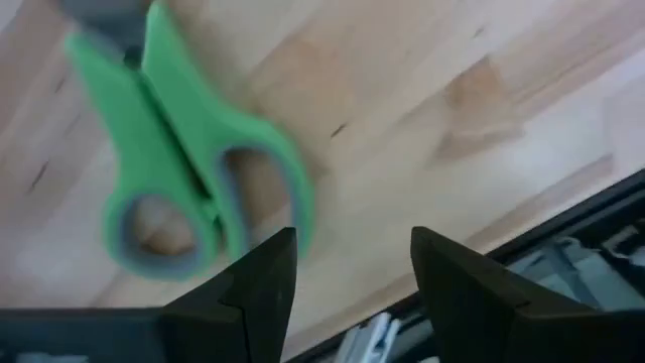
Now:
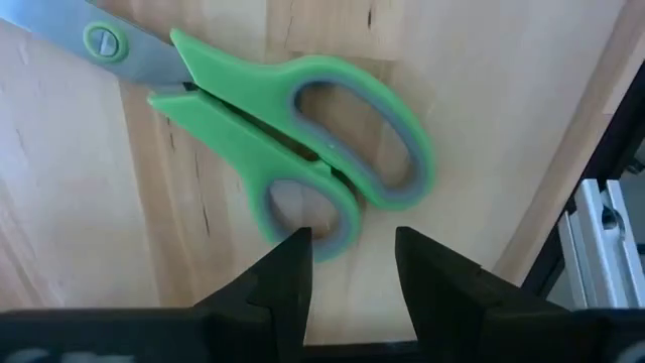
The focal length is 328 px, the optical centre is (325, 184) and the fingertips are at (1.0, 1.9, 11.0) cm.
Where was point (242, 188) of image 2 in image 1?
[111, 182]
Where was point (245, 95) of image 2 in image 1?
[187, 119]
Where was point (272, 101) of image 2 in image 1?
[207, 139]
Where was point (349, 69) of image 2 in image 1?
[291, 158]
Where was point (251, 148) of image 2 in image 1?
[152, 160]
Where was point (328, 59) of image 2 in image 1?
[281, 140]
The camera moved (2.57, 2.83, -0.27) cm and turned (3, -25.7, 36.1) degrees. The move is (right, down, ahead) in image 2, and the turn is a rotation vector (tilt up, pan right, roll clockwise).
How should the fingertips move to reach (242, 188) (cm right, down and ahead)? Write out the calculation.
Same point in image 1: (111, 182)
Lens distortion: small
With the camera's turn undone = (111, 182) rotated by (-3, 25.7, -36.1) degrees = (311, 265)
Disparity in y = 265 - 188 = 77 px
Pixels from centre = 265 - 184 = 81 px
Depth = (focal length × move down - pixels from centre × move ahead) / disparity = (328 × 2.83 - 81 × (-0.27)) / 77 = (928.24 - (-21.87)) / 77 = 950.11 / 77 = 12.3 cm
Right of the camera = (x - centre x) × depth / focal length = (242 - 325) × 12.3 / 328 = -3.1 cm
Down from the camera = (y - centre y) × depth / focal length = (188 - 184) × 12.3 / 328 = 0.2 cm
From the fingertips = (right, down, depth) - fingertips = (-3.1, 0.2, 12.3) - (1.0, 1.9, 11.0) = (-4.1, -1.7, 1.3) cm
Would the fingertips close on that exact spot? no
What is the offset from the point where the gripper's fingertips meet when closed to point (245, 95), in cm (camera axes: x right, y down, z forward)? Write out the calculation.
Same point in image 1: (187, 119)
Lens distortion: small
With the camera's turn undone = (187, 119) rotated by (-3, 25.7, -36.1) degrees = (328, 183)
Disparity in y = 183 - 95 = 88 px
Pixels from centre = 183 - 184 = -1 px
Depth = (focal length × move down - pixels from centre × move ahead) / disparity = (328 × 2.83 - (-1) × (-0.27)) / 88 = (928.24 - 0.27) / 88 = 927.97 / 88 = 10.5 cm
Right of the camera = (x - centre x) × depth / focal length = (245 - 325) × 10.5 / 328 = -2.6 cm
Down from the camera = (y - centre y) × depth / focal length = (95 - 184) × 10.5 / 328 = -2.8 cm
From the fingertips = (right, down, depth) - fingertips = (-2.6, -2.8, 10.5) - (1.0, 1.9, 11.0) = (-3.6, -4.7, -0.5) cm
Would the fingertips close on that exact spot? no
